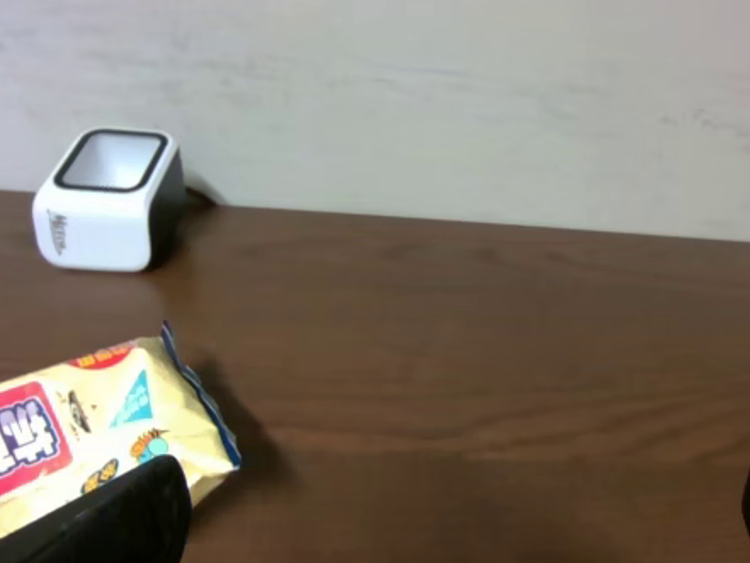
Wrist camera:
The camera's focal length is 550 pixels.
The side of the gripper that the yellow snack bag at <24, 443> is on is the left.
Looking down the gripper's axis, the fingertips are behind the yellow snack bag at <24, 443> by 111mm.
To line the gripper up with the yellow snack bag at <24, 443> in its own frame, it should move 181mm left and 77mm down.
